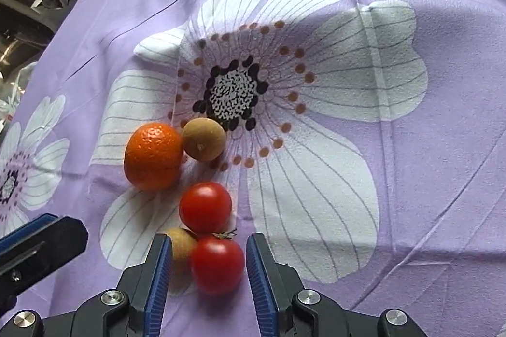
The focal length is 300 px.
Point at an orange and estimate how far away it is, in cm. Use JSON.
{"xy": [154, 149], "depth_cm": 17.1}
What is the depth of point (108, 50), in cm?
30.4
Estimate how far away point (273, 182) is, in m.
0.16
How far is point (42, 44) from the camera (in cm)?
118.4
